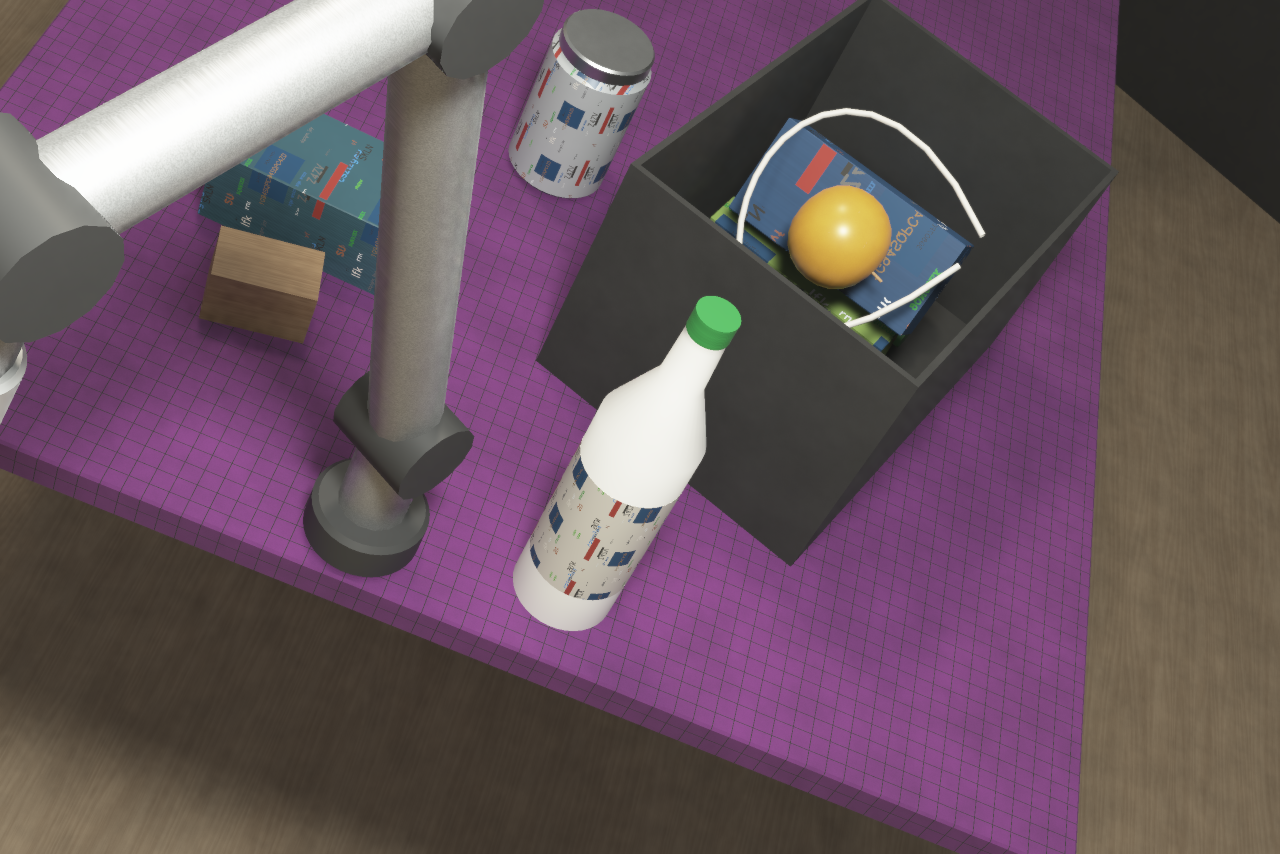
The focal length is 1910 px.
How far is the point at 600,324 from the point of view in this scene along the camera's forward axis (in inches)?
57.65

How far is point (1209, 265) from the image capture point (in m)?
3.486

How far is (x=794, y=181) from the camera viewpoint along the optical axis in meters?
1.530

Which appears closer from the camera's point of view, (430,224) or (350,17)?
(350,17)

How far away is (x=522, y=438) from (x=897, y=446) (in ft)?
1.077

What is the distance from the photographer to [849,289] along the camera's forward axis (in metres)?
1.522

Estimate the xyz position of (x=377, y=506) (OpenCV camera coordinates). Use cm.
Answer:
(-17.8, 5.4, 129.7)

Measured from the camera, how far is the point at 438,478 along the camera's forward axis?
1284 mm

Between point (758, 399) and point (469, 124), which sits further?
point (758, 399)

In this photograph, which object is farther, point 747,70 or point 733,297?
point 747,70

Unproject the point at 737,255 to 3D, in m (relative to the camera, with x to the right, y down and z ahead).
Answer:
(0.069, -0.122, 1.356)

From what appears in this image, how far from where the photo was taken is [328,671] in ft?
7.486

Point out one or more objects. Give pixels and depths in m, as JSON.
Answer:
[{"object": "jar", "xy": [582, 103], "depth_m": 1.573}]

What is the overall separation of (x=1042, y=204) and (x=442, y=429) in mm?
644

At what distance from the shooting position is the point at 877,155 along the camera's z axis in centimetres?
170.4

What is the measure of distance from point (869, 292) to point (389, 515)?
0.443m

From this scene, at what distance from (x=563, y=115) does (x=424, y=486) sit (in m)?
0.438

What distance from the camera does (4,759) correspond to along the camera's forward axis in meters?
2.068
